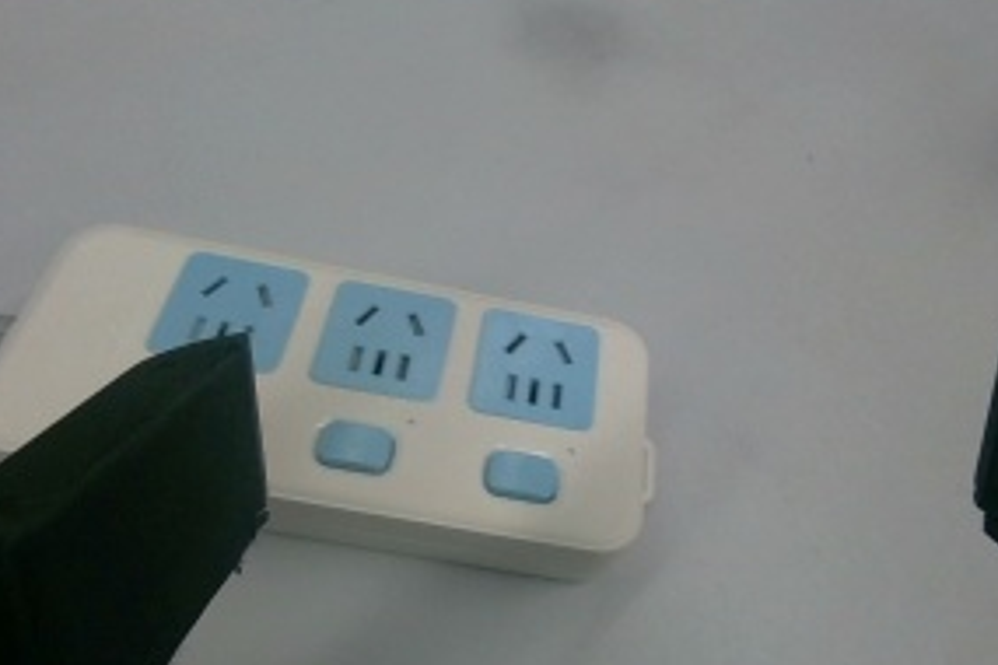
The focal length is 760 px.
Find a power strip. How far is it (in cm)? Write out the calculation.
Position in the image: (453, 400)
Edges: (292, 530), (343, 272)
Size in pixels = √((343 - 292)² + (530 - 272)²) = 263 px
True size ≈ 7.1 cm
Depth = focal length × true size / size in pixels = 760 × 7.1 / 263 = 20.5 cm
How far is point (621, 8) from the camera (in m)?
0.368
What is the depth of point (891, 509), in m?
0.238
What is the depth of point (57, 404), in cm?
18.1
